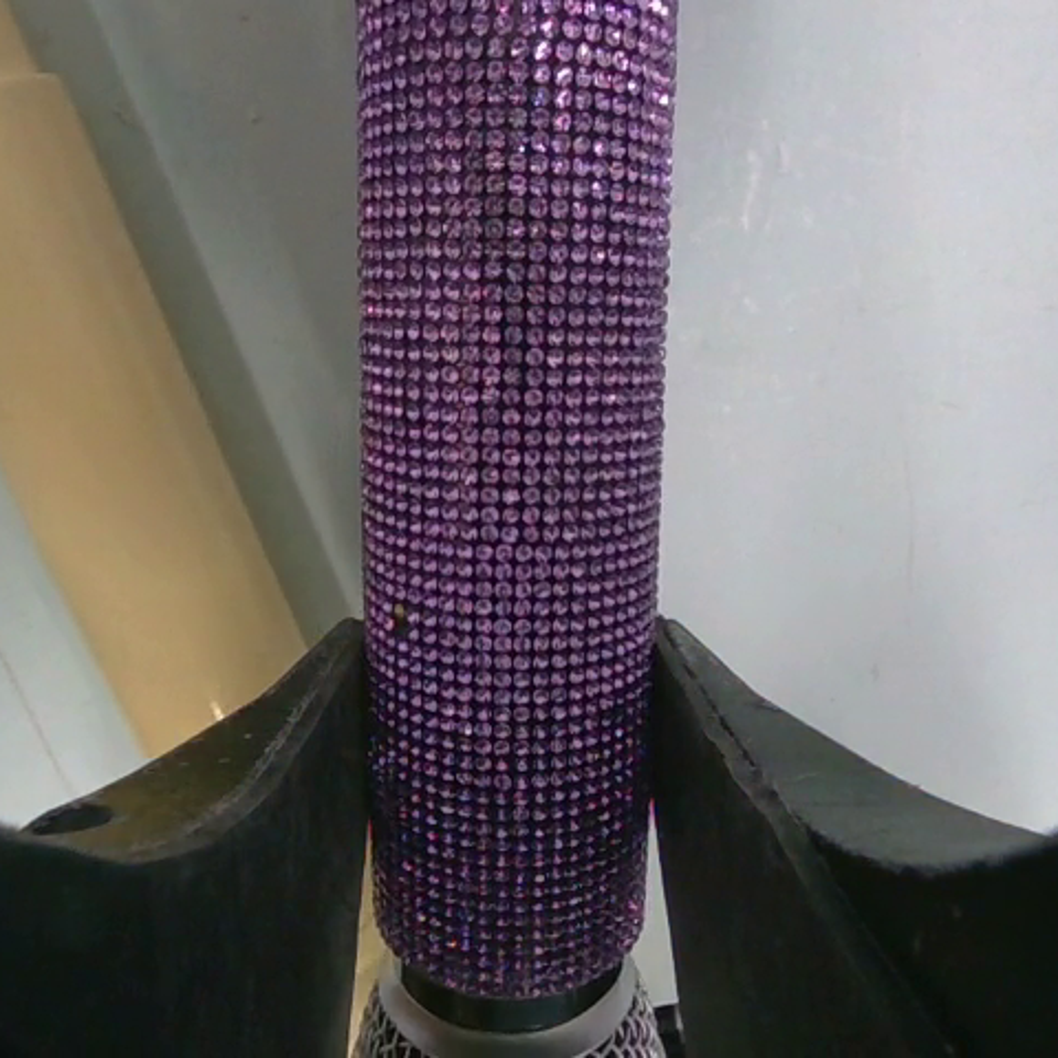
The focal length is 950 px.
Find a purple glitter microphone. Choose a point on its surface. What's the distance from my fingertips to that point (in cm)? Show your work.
Where the fingertips would meet: at (513, 642), depth ≈ 14.9 cm
Purple glitter microphone: at (519, 419), depth ≈ 10.9 cm
Forward = object depth - fingertip depth = 10.9 - 14.9 = -4.0 cm
Right of the fingertips ≈ 0.1 cm
Down from the fingertips ≈ -3.0 cm
Distance = √(forward² + right² + down²) = √((-4.0)² + 0.1² + (-3.0)²) = 5.0 cm
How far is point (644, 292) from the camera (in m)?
0.114
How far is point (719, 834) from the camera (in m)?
0.097
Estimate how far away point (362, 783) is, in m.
0.122
